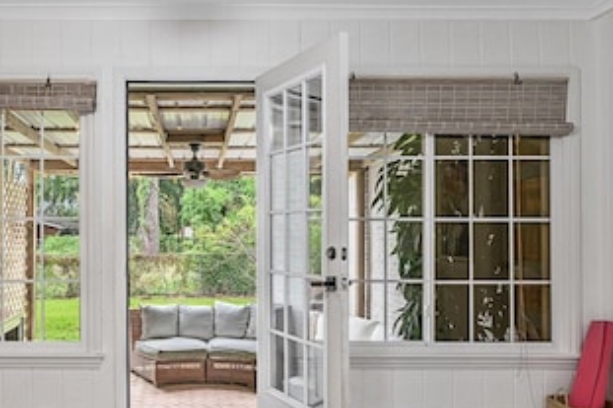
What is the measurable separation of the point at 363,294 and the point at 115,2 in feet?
7.23

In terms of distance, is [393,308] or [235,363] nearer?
[393,308]

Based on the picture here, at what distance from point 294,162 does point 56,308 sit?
5.29 feet

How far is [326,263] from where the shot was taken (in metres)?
3.21

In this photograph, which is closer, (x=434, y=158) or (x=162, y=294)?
(x=434, y=158)

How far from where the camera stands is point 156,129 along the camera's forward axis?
6.28 m

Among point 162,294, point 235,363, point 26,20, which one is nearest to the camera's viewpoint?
point 26,20

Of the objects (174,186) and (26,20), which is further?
(174,186)

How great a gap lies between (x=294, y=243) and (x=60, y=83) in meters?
1.61

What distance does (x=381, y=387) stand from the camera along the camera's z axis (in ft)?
13.2

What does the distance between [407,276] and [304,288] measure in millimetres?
854

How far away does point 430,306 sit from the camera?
4.10 m

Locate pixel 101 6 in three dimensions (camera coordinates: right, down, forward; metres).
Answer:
(-1.16, -1.12, 3.82)

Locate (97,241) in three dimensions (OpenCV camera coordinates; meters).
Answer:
(-1.19, 0.21, 3.79)

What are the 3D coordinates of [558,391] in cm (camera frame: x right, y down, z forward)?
(143, 108, 416)

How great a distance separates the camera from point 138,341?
19.9ft

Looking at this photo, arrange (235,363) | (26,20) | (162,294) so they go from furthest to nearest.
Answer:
(162,294) → (235,363) → (26,20)

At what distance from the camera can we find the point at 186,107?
5.55 meters

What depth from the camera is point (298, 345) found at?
3.54 metres

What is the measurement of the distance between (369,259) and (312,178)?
0.90 m

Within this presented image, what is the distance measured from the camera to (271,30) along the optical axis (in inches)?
157

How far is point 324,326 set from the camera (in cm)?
327

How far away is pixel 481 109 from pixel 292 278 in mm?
1471
